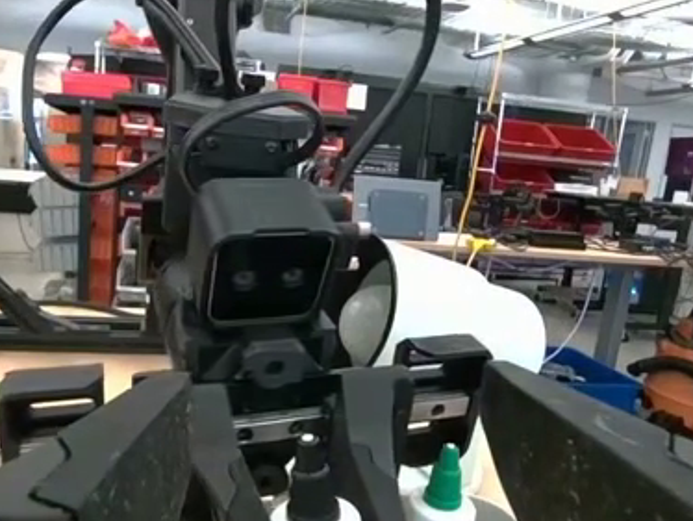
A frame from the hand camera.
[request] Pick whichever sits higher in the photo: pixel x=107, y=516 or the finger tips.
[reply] The finger tips.
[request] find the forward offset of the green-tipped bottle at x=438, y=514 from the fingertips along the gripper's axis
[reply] Approx. 89mm.
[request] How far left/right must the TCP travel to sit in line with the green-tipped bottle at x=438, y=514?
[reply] Right by 49mm.
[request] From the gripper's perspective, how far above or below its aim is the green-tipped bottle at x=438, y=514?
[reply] Down by 110mm.
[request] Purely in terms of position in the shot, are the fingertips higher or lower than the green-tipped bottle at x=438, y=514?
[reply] Higher.
